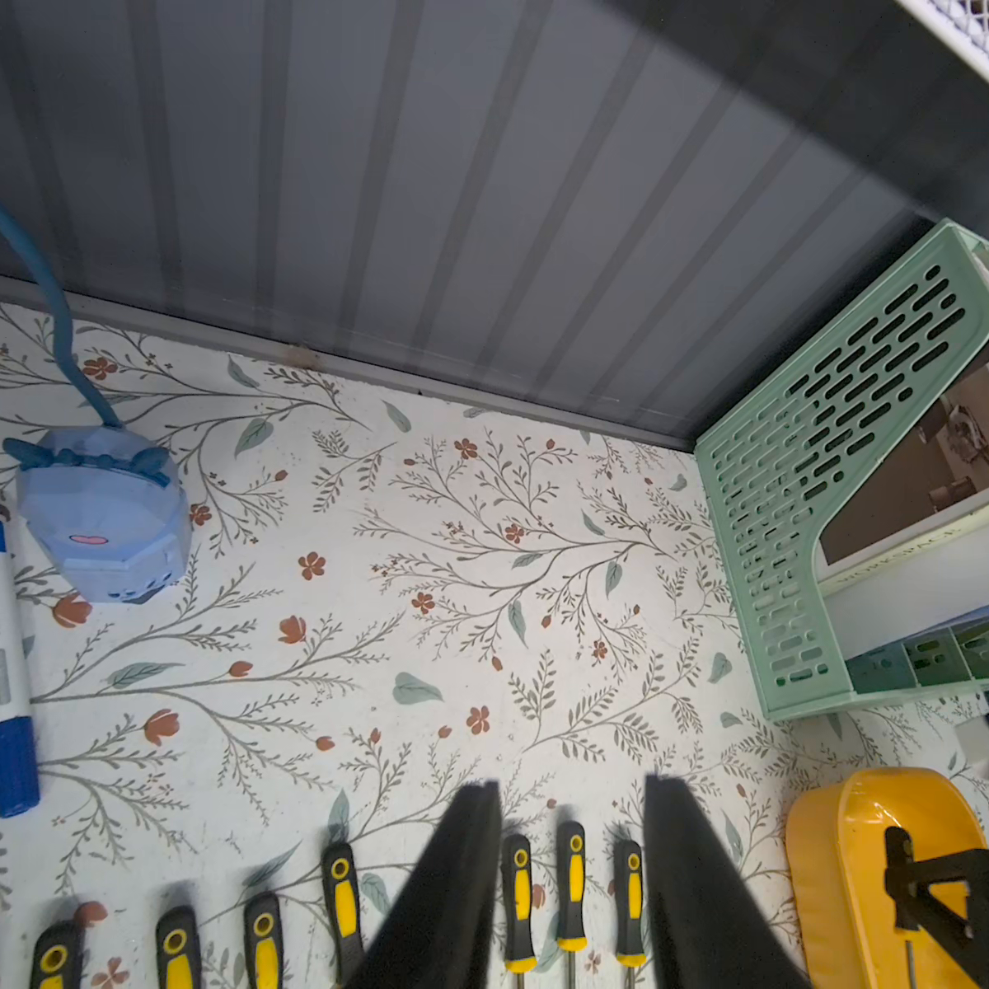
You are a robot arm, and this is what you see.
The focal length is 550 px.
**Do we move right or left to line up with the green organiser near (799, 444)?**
Pretty sure it's right.

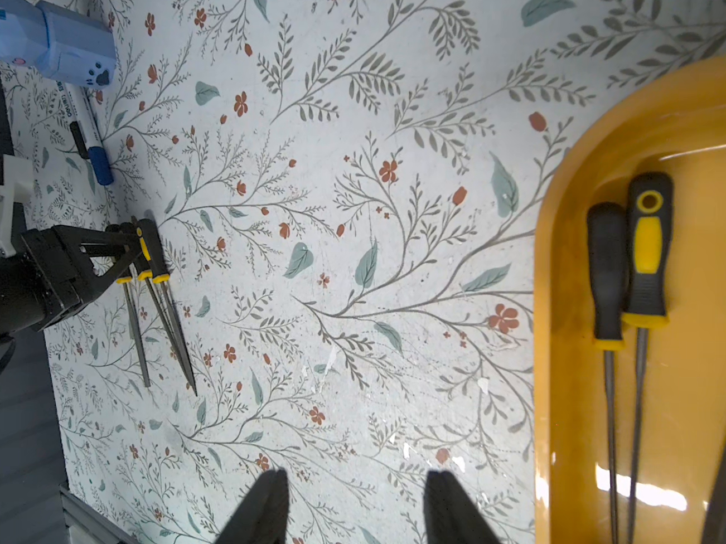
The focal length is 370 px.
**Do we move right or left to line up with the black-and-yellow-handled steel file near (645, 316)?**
Pretty sure it's right.

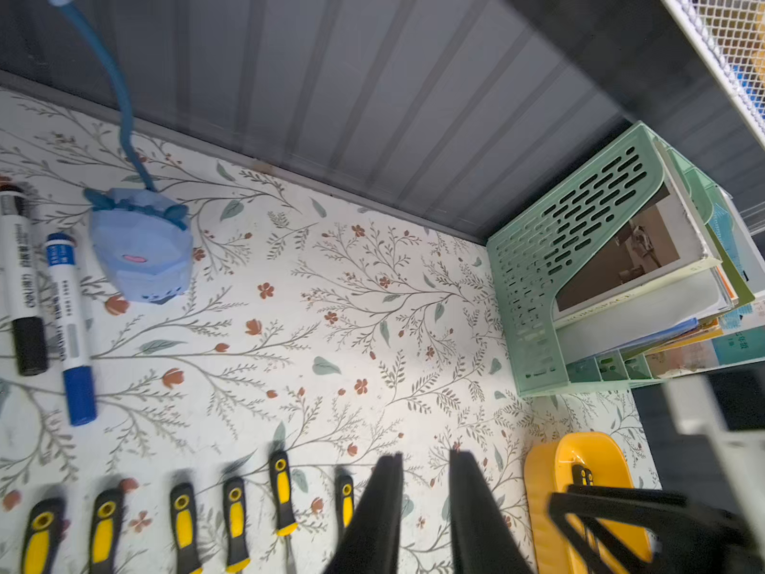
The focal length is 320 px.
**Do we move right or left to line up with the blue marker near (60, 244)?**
Pretty sure it's left.

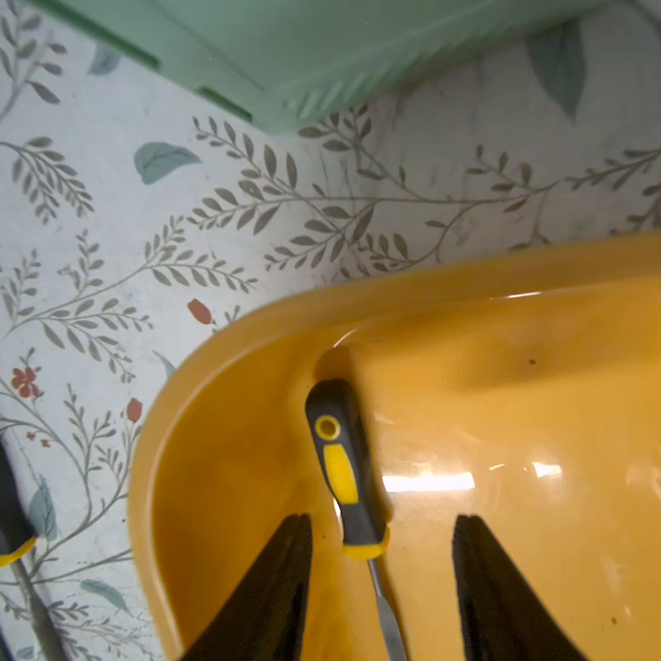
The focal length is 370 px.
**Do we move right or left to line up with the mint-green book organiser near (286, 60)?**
Pretty sure it's left.

